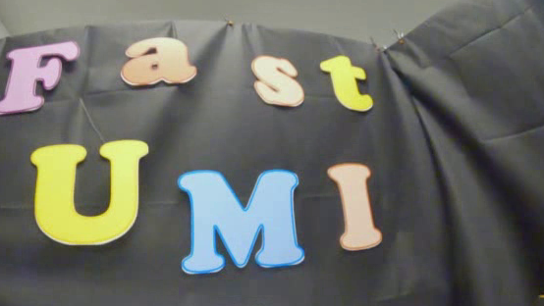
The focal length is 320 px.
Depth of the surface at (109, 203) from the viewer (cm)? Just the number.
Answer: 74.3
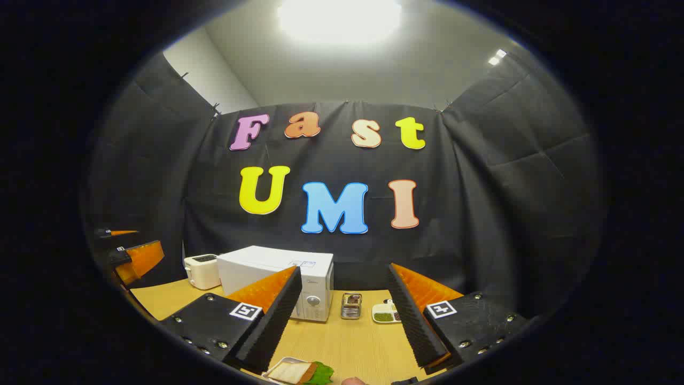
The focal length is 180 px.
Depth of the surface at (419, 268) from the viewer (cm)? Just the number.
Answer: 79.9
